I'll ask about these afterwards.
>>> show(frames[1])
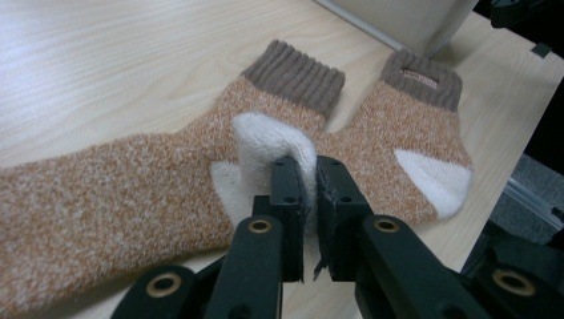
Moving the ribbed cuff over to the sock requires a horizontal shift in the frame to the right.
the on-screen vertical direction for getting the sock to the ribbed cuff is up
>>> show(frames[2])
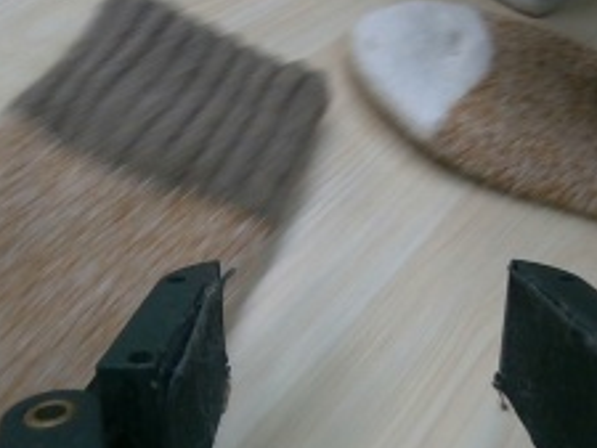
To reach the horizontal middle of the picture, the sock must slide right.
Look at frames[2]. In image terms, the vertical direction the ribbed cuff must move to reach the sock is down.
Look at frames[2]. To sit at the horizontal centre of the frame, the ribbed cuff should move right.
